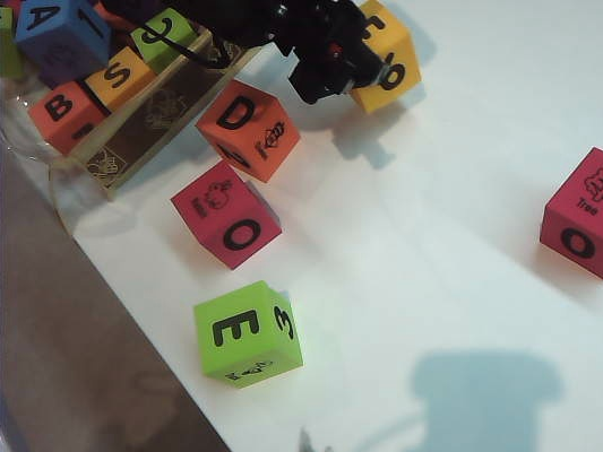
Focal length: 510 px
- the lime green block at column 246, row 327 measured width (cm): 6.6
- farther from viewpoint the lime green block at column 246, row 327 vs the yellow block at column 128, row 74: yellow block
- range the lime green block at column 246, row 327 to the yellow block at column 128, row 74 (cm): 27.3
